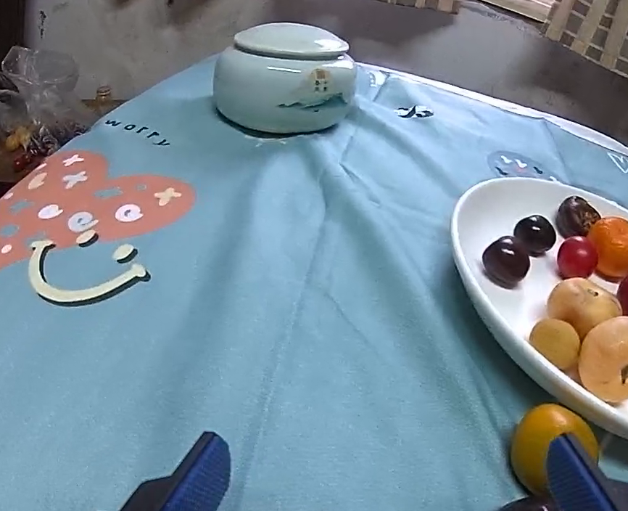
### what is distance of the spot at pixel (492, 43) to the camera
Close to 0.942 meters.

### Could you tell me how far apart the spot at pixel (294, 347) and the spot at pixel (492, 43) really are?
The distance is about 1.026 meters.

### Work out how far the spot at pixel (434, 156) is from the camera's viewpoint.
It's roughly 0.396 meters from the lens.

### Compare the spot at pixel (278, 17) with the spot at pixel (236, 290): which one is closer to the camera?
That's the spot at pixel (236, 290).

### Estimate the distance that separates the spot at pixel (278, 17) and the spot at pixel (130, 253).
Roughly 0.980 meters.

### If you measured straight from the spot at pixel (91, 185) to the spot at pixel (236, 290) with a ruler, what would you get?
Around 0.148 meters, point to point.

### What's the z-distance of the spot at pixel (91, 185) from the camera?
Estimated at 0.285 meters.

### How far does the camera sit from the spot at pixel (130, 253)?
0.239 meters from the camera.

